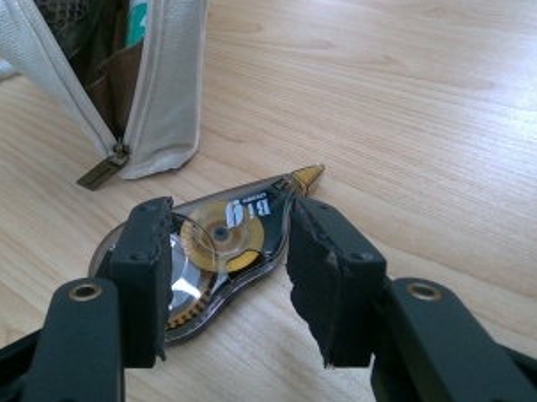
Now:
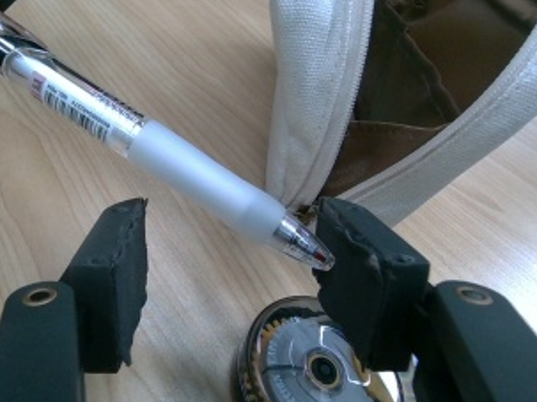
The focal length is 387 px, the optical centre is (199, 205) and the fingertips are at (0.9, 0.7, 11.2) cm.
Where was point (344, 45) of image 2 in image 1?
[24, 18]
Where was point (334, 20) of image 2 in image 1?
[7, 2]
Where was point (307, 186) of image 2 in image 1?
[99, 132]
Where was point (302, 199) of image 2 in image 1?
[108, 142]
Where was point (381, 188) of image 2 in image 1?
[148, 104]
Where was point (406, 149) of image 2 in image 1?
[137, 67]
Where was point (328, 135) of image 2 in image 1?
[69, 89]
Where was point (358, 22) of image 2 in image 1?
out of view
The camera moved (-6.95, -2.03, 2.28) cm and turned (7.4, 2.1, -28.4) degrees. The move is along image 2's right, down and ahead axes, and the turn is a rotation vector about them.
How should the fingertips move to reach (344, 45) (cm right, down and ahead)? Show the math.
Same point in image 1: (24, 18)
Lens distortion: small
Without the rotation = (24, 18) rotated by (-7.4, -2.1, 28.4) degrees = (112, 13)
Disparity in x = 112 − 344 = -232 px
Pixels from centre = 112 − 199 = -87 px
Depth = (focal length × move right − pixels from centre × move ahead) / disparity = (387 × (-6.95) − (-87) × 2.28) / (-232) = (-2689.65 − (-198.36)) / (-232) = -2491.29 / (-232) = 10.7 cm
Right of the camera = (x − centre x) × depth / focal length = (344 − 199) × 10.7 / 387 = 4.0 cm
Down from the camera = (y − centre y) × depth / focal length = (45 − 205) × 10.7 / 387 = -4.4 cm
Offset = (right, down, depth) − fingertips = (4.0, -4.4, 10.7) − (0.9, 0.7, 11.2) = (3.1, -5.1, -0.5) cm
If I closed now, would that point be between the fingertips? no
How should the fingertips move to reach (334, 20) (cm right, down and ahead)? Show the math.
Same point in image 1: (7, 2)
Lens distortion: small
Without the rotation = (7, 2) rotated by (-7.4, -2.1, 28.4) degrees = (106, -7)
Disparity in x = 106 − 334 = -228 px
Pixels from centre = 106 − 199 = -93 px
Depth = (focal length × move right − pixels from centre × move ahead) / disparity = (387 × (-6.95) − (-93) × 2.28) / (-228) = (-2689.65 − (-212.04)) / (-228) = -2477.61 / (-228) = 10.9 cm
Right of the camera = (x − centre x) × depth / focal length = (334 − 199) × 10.9 / 387 = 3.8 cm
Down from the camera = (y − centre y) × depth / focal length = (20 − 205) × 10.9 / 387 = -5.2 cm
Offset = (right, down, depth) − fingertips = (3.8, -5.2, 10.9) − (0.9, 0.7, 11.2) = (2.9, -5.9, -0.3) cm
If I closed now, would that point be between the fingertips? no
